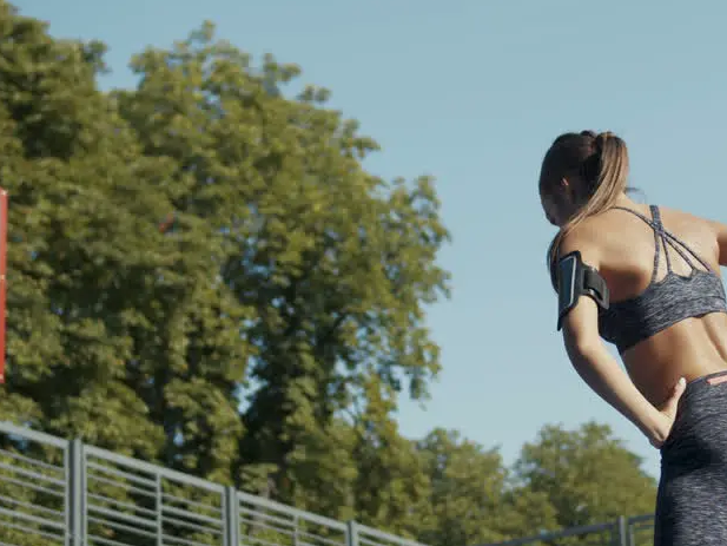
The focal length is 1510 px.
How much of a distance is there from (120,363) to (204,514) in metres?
6.90

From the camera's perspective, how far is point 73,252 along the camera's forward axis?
21179 millimetres

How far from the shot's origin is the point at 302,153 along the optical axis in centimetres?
2606

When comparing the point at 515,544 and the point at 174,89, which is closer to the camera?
the point at 515,544

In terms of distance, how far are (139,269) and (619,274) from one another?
63.4 feet

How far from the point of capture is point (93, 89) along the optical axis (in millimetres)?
23126

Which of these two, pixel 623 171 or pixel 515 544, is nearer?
pixel 623 171

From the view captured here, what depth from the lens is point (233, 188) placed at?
24.8 m

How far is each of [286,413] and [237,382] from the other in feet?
3.04

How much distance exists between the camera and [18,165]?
2048 cm

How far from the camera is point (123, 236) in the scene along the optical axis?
21.3 metres

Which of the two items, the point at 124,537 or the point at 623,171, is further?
the point at 124,537

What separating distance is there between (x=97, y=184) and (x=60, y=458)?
4133 mm

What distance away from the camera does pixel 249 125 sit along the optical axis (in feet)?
84.0

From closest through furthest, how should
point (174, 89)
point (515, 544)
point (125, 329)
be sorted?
1. point (515, 544)
2. point (125, 329)
3. point (174, 89)

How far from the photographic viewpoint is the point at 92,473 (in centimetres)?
1819

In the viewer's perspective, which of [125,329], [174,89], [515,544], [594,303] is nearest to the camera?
[594,303]

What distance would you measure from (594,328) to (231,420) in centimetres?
2035

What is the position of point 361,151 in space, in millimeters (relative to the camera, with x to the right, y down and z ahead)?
(-36, -2237, 27960)

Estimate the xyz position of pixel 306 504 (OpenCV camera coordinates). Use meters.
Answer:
(-0.88, 3.64, 23.93)

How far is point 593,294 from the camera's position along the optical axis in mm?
2657

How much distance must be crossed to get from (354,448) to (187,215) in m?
4.70

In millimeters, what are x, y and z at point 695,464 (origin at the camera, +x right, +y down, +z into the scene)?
(587, 338, 2627)
